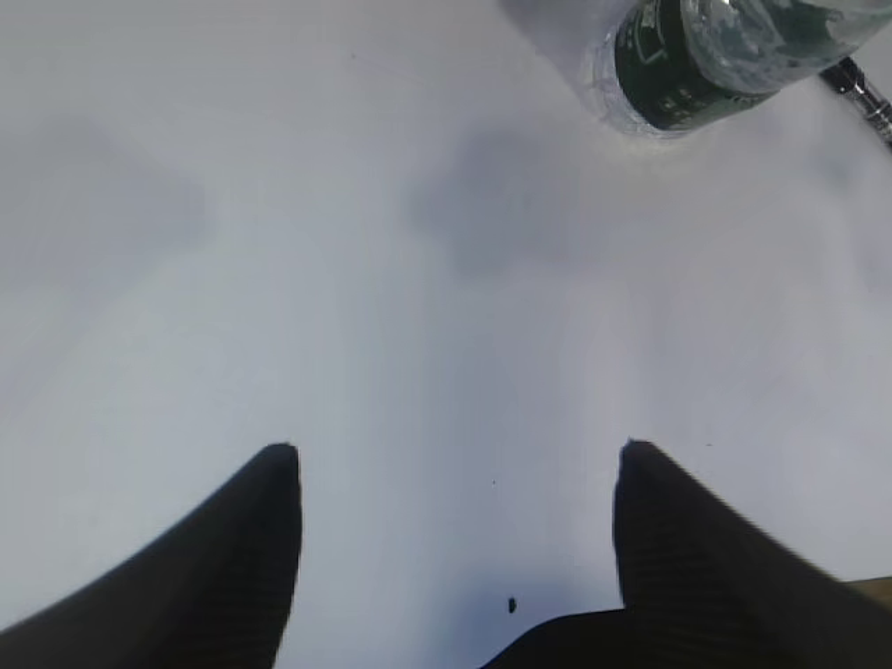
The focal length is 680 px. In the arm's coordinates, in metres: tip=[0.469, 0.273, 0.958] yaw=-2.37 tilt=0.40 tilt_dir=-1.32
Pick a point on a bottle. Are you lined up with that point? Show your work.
Bottle: at (686, 63)
Spot straight below the gripper: (369, 378)
Error right in the picture ≈ 0.102 m
Error up in the picture ≈ 0.115 m
Picture right, in the arm's axes = (cos(yaw), sin(yaw)) = (cos(-2.37), sin(-2.37)) = (-0.717, -0.697)
Picture up, in the arm's axes = (-sin(yaw), cos(yaw)) = (0.697, -0.717)
Move = error right × picture right + error up × picture up = 0.102 × (-0.717, -0.697) + 0.115 × (0.697, -0.717) = (0.007, -0.154) m
Goal = tip + move = (0.469, 0.273) + (0.007, -0.154) = (0.476, 0.119) m
Length of the move = √(0.007² + (-0.154)²) = 0.154 m
Lined up (within 0.02 m)? 0.154 ≥ 0.02, so no
